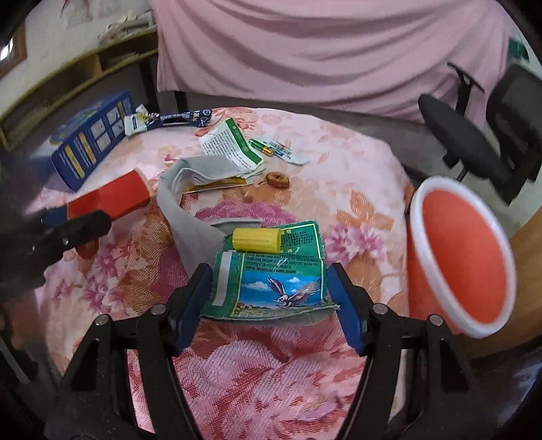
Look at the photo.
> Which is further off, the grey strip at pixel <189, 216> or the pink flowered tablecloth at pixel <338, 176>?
the pink flowered tablecloth
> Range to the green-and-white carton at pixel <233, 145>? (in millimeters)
about 222 mm
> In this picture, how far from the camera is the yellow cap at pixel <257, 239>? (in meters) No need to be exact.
about 0.12 m
